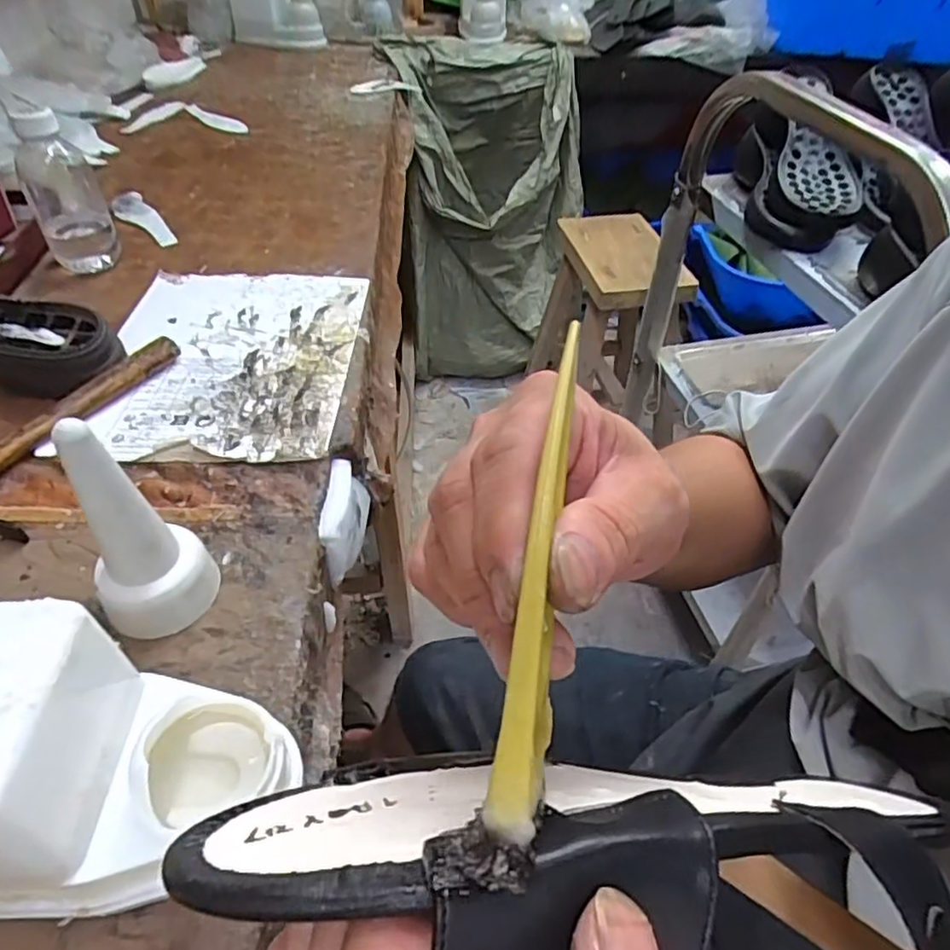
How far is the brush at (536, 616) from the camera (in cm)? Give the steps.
Edge pixels: (579, 331), (497, 839)
Real size across the view ≈ 12.1 cm
Size in the image = √((579 − 497)² + (839 − 331)²) = 515 px
Focal length ≈ 640 px
Depth = focal length × real size / size in the image = 640 × 12.1 / 515 = 15.0 cm
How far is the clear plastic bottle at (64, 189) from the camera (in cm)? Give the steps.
Edge pixels: (23, 103), (99, 272)
Real size across the view ≈ 20.4 cm
Size in the image = √((99 − 23)² + (272 − 103)²) = 185 px
Depth = focal length × real size / size in the image = 640 × 20.4 / 185 = 70.6 cm
